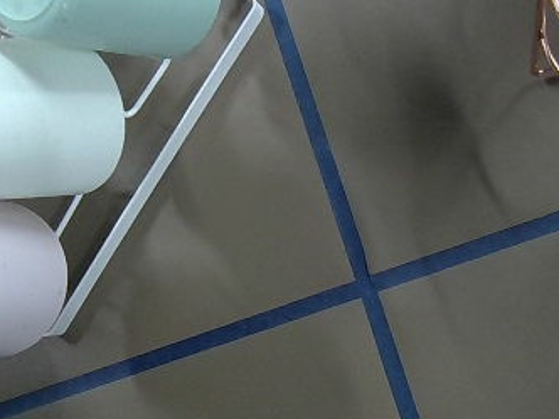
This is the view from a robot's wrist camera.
Input: Is the gap between the camera and the surface at [170, 51] smaller than 0.2 meters? Format: JSON
Output: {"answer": false}
Input: Estimate the distance from the camera to the surface at [319, 145]. In m, please. Format: JSON
Output: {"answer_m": 0.440}
Input: From this vantage point, how far off is the surface at [435, 303]? In m, please. Format: JSON
Output: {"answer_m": 0.411}
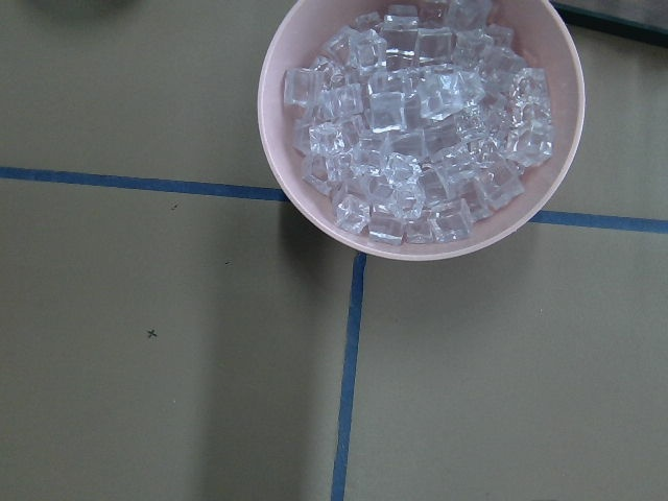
Input: Is the gap between the camera and the surface at [157, 72] smaller than 0.18 meters? Format: JSON
Output: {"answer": false}
Input: Estimate the distance from the camera to the surface at [190, 48]. In m, please. Format: JSON
Output: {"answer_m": 0.416}
Input: From this vantage point, how far off is the surface at [533, 384]? In m, please. Format: JSON
Output: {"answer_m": 0.379}
